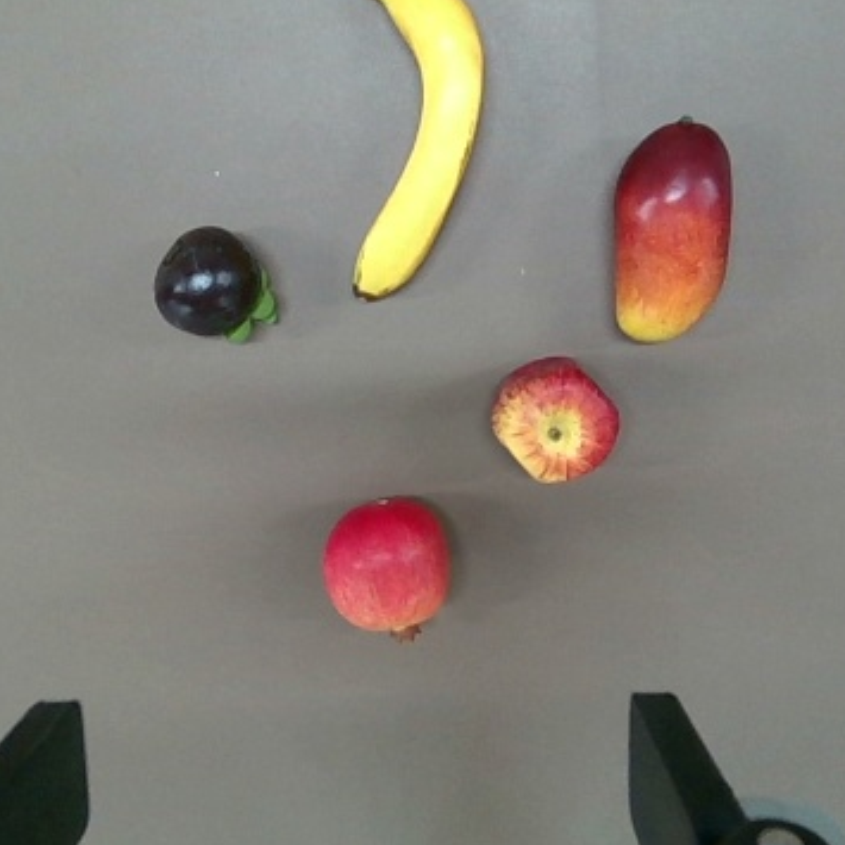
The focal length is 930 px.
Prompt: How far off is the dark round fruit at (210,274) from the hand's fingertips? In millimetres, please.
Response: 378

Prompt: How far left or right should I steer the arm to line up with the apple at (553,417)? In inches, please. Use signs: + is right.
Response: 3.2

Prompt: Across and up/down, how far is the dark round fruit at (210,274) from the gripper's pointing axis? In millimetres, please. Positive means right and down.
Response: -107, -84

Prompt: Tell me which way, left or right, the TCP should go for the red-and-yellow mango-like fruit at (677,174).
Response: right

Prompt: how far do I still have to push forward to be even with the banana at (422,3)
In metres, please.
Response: 0.351

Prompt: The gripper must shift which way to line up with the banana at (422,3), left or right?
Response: right

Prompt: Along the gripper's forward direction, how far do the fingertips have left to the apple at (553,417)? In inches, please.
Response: 13.6

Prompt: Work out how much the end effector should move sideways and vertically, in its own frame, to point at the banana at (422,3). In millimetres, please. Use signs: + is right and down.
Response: 10, -229

